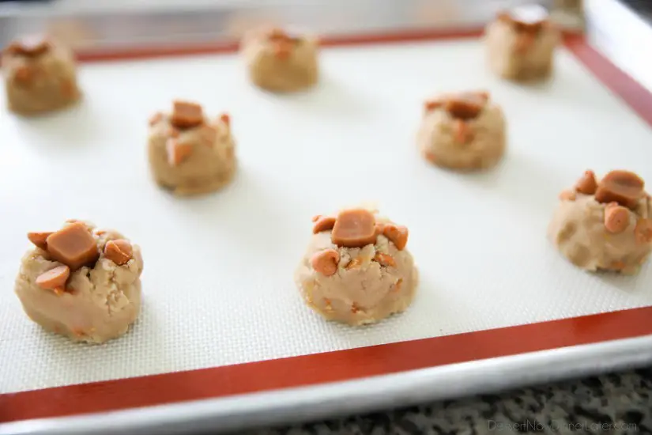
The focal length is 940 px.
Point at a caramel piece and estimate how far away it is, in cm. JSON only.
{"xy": [620, 188], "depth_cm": 33.6}
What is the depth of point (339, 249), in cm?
31.8
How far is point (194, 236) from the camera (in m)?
0.359
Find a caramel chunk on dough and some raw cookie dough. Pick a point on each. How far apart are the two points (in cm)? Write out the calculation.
Caramel chunk on dough: at (73, 246), depth ≈ 30.4 cm
Raw cookie dough: at (81, 281), depth ≈ 30.3 cm
Offset across the image ≈ 1.2 cm
Depth offset = 30.4 - 30.3 = 0.1 cm
Straight-line distance = √(offset across the image² + depth offset²) = √(1.2² + 0.1²) = 1.2 cm
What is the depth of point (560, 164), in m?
0.402
